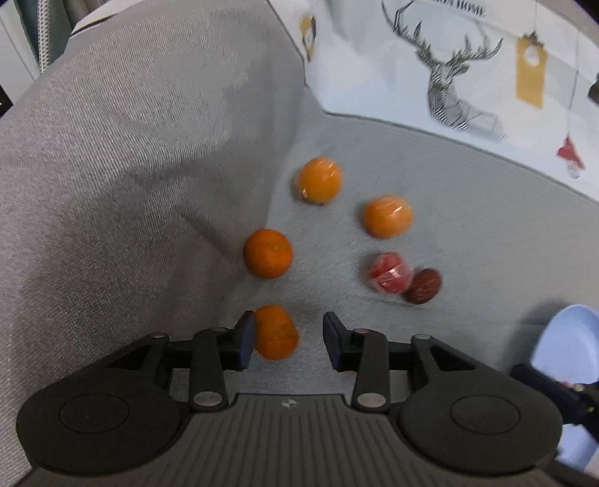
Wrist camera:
Q: distance from camera to the small round fruit at pixel <267, 251>?
(A) 4.2 inches (B) 7.9 inches
A: B
Q: I'm about to grab the small round fruit at pixel <267, 251>. How wide is it?
(A) 3.1 inches (B) 14.4 inches (C) 1.4 inches (D) 6.7 inches
A: C
